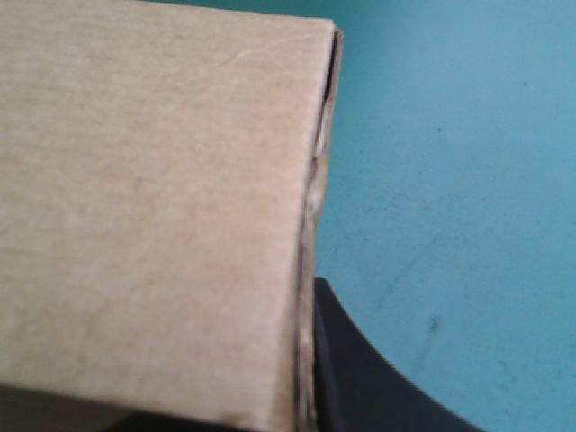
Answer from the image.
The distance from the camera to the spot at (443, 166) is twenty-nine centimetres.
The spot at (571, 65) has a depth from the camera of thirty-three centimetres.
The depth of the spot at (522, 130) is thirty centimetres.
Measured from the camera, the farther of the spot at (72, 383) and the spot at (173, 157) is the spot at (173, 157).
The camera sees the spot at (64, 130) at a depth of nine centimetres.
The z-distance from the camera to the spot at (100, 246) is seven centimetres.
